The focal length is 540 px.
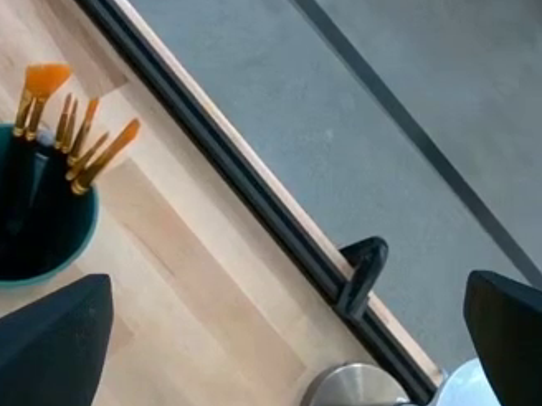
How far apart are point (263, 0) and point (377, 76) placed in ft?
1.485

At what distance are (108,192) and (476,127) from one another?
5.853ft

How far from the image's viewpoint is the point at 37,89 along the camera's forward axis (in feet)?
0.838

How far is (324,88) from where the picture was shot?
170.7 centimetres

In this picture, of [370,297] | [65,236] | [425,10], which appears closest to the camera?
[65,236]

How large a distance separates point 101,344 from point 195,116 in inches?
14.73

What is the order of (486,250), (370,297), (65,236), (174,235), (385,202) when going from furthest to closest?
(486,250), (385,202), (370,297), (174,235), (65,236)

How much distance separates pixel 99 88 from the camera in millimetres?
443

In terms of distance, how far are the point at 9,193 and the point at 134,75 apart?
0.632 ft

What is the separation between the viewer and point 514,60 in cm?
217.9

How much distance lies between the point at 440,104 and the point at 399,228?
536 mm

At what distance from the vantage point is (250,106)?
61.47 inches

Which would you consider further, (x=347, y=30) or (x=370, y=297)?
(x=347, y=30)

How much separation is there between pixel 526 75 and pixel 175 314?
7.104ft

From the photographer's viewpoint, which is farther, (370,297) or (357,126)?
(357,126)

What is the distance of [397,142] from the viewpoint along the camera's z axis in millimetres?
1767

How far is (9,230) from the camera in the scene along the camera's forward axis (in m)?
0.324

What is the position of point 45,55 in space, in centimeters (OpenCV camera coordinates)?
(-18.4, -12.0, 43.1)

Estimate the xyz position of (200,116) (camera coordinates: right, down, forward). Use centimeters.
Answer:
(-6.0, -7.4, 45.9)

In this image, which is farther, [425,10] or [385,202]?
[425,10]

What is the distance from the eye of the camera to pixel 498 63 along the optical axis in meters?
2.129

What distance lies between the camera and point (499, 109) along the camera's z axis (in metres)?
2.043

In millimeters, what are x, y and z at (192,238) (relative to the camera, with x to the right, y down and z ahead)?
(-64, 29, 437)
